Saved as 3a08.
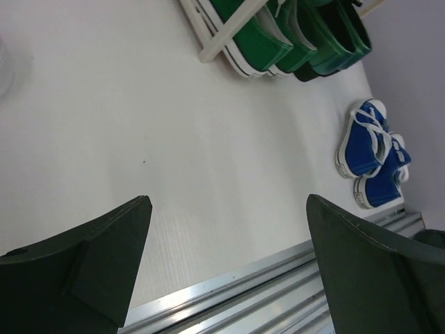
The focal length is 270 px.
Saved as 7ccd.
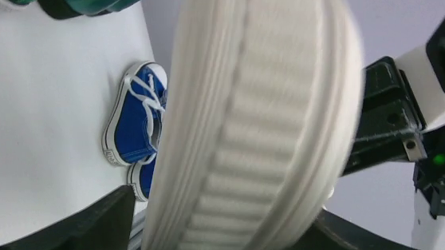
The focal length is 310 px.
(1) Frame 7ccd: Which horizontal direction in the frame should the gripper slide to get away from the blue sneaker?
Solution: Right
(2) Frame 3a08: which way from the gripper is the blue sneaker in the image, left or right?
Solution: Right
